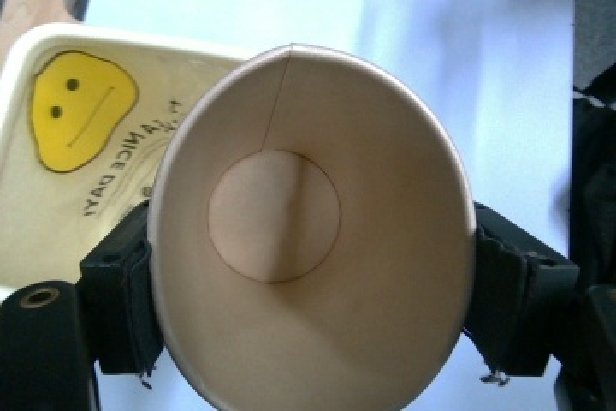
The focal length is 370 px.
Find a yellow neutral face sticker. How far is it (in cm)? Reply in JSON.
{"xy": [86, 89], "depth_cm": 24.7}
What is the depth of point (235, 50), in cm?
21.6
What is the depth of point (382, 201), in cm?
10.2
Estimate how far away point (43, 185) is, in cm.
24.3
